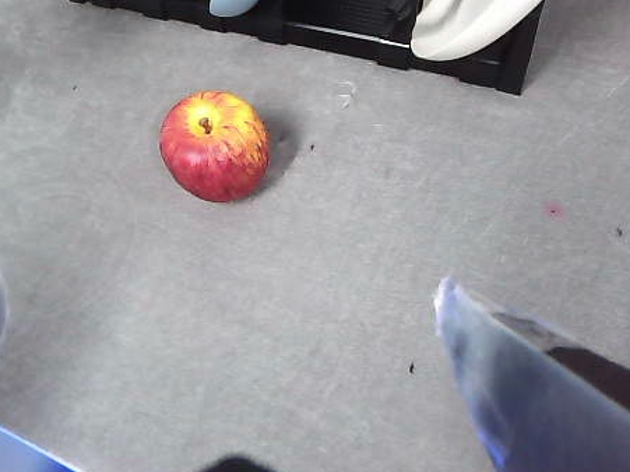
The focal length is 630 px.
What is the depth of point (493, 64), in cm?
42.8
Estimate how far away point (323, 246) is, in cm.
41.7
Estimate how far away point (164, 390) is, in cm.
39.5
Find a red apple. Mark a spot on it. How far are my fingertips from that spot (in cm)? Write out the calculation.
Where the fingertips would meet: at (225, 296), depth: about 13.4 cm
Red apple: at (213, 136), depth: about 40.4 cm
Forward = object depth - fingertip depth = 40.4 - 13.4 = 27.0 cm
Right of the fingertips: about -0.8 cm
Down from the fingertips: about -5.1 cm
Total distance = sqrt(forward^2 + right^2 + down^2) = sqrt(27.0^2 + (-0.8)^2 + (-5.1)^2) = 27.5 cm
